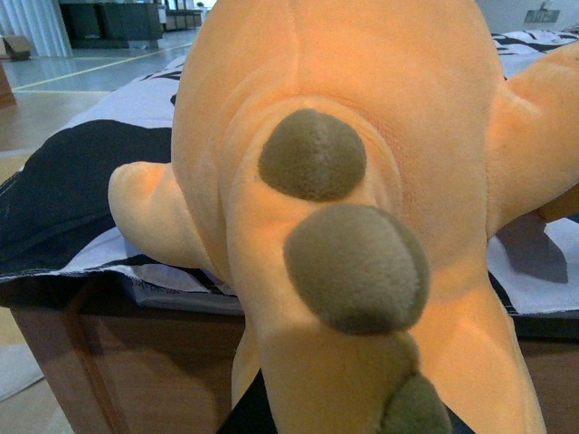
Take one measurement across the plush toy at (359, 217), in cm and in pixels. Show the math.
Physical size ≈ 13.5 cm
Opposite edges: (114, 217), (515, 217)
Apparent size = 515 - 114 = 401 px
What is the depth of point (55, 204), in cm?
18.0
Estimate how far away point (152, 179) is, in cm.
12.3
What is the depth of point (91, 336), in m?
0.240
